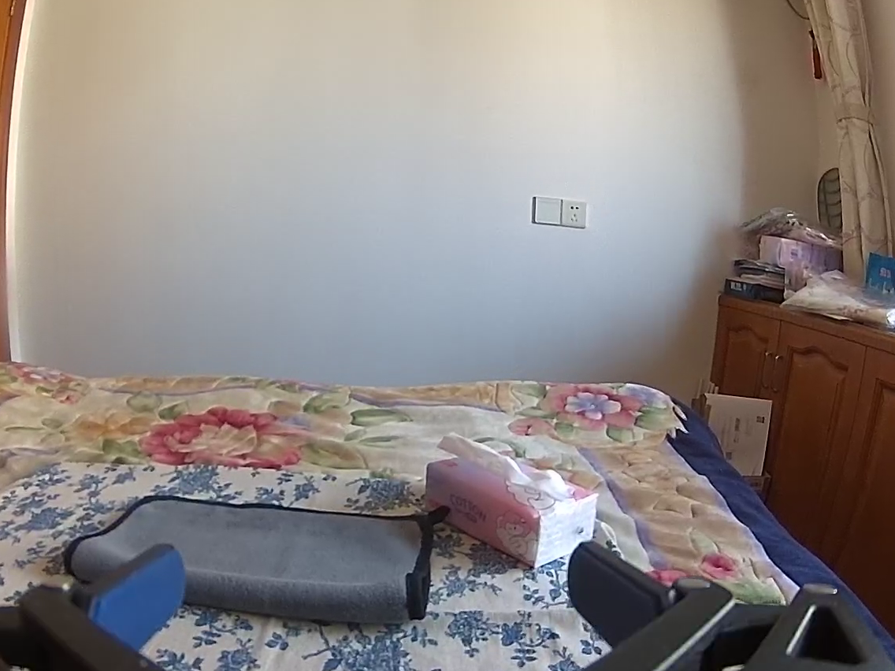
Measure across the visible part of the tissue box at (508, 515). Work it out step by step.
Physical size ~ 17.4 cm
Edges: (426, 496), (592, 535)
Apparent size = sqrt((592 - 426)**2 + (535 - 496)**2) = 171 px
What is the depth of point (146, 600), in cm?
10.6
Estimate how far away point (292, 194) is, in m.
1.730
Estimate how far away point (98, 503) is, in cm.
58.5
